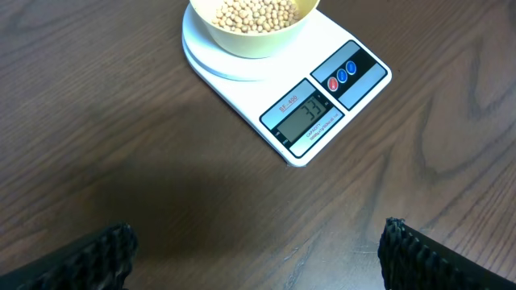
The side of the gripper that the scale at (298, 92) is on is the right.
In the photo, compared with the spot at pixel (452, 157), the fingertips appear lower.
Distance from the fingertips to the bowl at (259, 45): 17.9 cm.
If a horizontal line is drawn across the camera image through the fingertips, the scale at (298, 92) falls above it.
